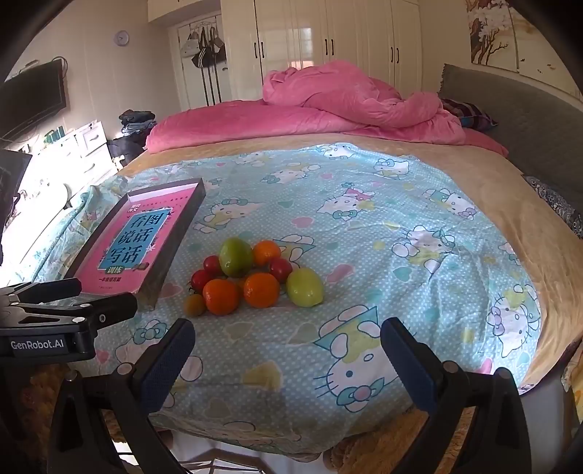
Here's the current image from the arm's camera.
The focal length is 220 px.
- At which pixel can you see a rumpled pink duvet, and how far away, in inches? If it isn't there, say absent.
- [328, 106], 27.0 inches
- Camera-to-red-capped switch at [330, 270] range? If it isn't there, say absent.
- absent
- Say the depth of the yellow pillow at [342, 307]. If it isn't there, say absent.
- absent
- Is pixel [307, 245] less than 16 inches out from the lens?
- Yes
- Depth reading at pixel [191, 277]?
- 10.5 inches
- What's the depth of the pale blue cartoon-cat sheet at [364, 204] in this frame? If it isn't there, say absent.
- 14.8 inches
